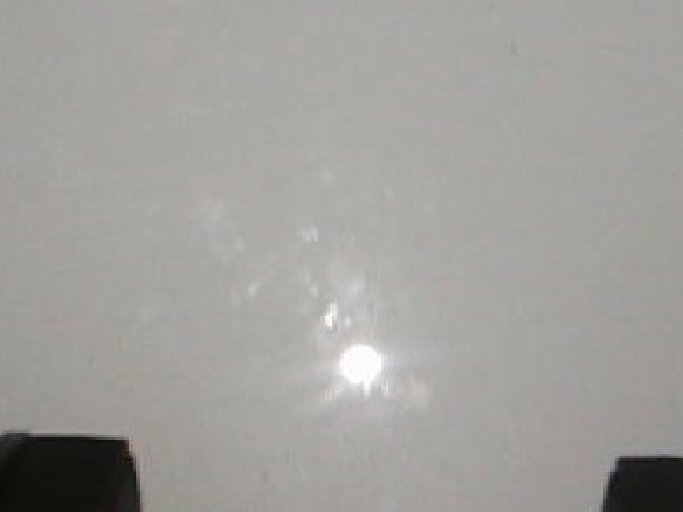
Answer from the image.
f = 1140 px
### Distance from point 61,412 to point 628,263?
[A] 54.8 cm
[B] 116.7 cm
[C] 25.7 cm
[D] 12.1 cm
[C]

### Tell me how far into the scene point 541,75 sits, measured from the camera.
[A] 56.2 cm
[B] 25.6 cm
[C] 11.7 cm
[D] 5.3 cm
[A]

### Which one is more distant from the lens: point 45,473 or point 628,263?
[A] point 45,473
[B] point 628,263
[B]

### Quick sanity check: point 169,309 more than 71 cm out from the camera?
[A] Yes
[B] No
[B]

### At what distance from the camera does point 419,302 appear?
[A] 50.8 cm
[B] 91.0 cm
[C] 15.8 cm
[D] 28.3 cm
[A]

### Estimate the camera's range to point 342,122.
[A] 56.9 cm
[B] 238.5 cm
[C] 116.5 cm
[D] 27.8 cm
[A]

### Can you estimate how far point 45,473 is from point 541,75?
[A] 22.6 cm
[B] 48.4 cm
[B]

